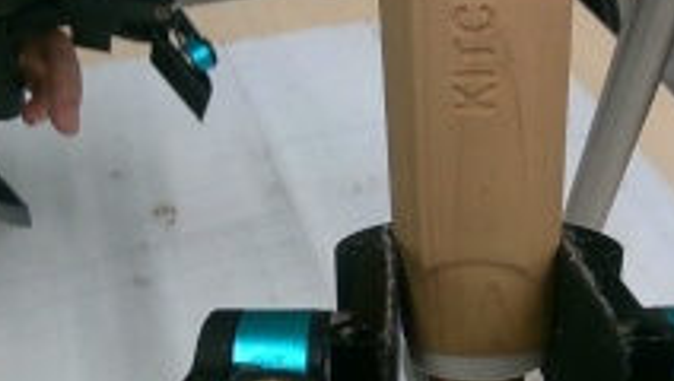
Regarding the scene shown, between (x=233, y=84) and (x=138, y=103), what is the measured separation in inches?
2.83

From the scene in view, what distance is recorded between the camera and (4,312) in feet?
1.32

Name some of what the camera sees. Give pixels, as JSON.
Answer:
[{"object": "pale wooden-handled steel ladle", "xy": [475, 112]}]

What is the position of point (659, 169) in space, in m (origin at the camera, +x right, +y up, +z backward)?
(0.235, 0.015, -0.485)

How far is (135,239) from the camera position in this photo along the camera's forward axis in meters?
0.44

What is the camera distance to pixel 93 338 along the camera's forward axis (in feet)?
1.28

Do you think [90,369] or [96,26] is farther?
[90,369]

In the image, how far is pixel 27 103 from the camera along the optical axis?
0.37m

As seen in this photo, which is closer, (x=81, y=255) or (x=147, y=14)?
(x=147, y=14)

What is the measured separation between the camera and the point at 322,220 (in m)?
0.45

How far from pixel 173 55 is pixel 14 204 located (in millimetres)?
100

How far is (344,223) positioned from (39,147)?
22.4cm

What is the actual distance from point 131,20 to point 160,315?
162mm

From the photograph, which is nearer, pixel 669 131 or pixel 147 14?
pixel 147 14

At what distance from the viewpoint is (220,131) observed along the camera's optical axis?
1.681ft

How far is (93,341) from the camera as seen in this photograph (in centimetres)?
38.7

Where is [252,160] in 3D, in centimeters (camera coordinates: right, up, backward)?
(-5.7, 2.0, -49.1)

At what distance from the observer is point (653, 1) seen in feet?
0.75
